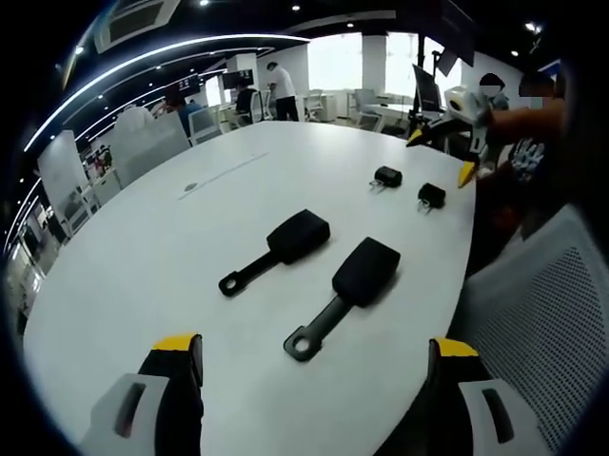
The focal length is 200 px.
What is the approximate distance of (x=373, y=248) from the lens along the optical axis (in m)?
0.22

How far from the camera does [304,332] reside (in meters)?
0.18

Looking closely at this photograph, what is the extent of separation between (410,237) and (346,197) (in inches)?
5.34

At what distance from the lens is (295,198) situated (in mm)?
358

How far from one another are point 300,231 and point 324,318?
0.366 ft

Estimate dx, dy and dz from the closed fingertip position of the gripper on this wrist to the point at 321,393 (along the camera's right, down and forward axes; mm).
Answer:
(4, 77, 26)

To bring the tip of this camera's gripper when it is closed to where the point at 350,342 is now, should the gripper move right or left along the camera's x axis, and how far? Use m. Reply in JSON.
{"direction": "right", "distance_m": 0.034}

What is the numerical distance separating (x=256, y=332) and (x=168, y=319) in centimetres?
12.3

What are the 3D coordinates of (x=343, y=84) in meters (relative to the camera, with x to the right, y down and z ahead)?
(0.667, -3.330, 3.267)

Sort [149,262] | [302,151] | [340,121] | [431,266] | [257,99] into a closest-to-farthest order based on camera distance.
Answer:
1. [431,266]
2. [149,262]
3. [302,151]
4. [257,99]
5. [340,121]

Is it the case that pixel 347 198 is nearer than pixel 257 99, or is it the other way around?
pixel 347 198

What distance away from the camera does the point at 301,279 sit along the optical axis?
0.23 metres

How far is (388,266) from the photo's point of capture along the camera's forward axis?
20.1 centimetres

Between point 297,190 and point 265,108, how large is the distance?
2.76 metres

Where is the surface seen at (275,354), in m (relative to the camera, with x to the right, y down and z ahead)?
(-0.036, 0.110, 0.170)

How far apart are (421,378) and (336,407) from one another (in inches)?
3.32

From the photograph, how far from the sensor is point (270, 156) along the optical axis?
0.53 metres

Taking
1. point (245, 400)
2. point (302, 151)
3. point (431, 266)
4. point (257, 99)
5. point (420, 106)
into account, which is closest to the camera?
point (245, 400)

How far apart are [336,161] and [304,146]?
0.16 m

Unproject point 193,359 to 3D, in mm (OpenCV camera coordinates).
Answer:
(-56, 55, 70)

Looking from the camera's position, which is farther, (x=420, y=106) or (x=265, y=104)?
(x=265, y=104)

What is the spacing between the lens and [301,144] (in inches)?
23.13

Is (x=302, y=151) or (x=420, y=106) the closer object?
(x=302, y=151)

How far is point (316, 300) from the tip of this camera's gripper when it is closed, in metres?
0.10

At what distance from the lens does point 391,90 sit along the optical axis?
2869 mm

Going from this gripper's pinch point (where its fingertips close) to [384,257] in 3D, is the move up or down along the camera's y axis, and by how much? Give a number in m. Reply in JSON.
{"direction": "up", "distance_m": 0.040}

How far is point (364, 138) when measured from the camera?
63.7 centimetres
